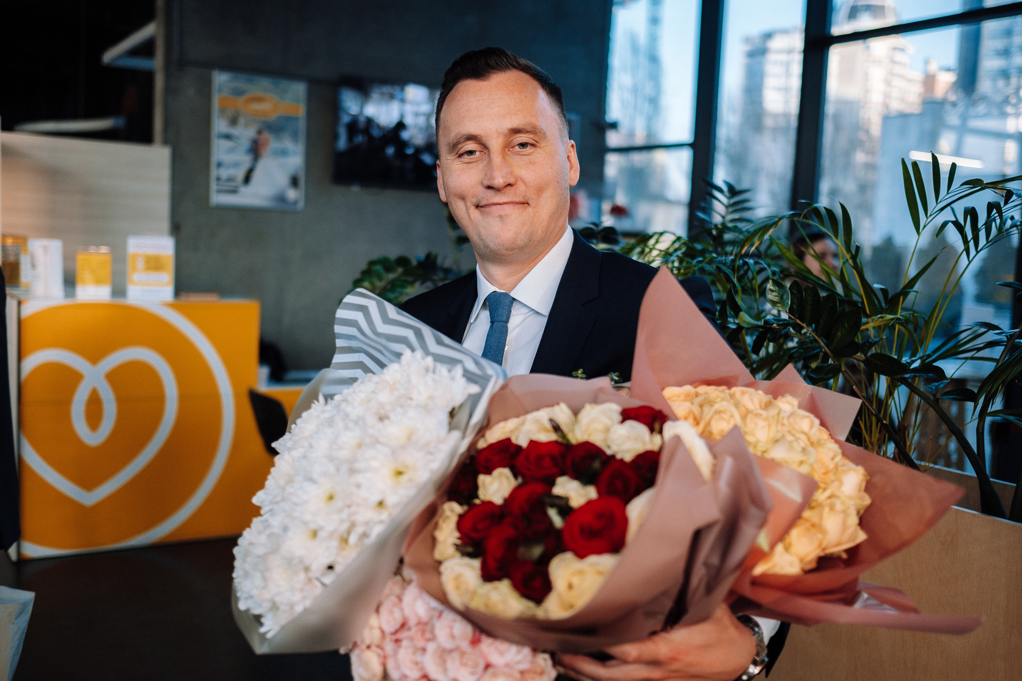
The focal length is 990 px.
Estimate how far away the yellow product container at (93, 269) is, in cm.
459.8
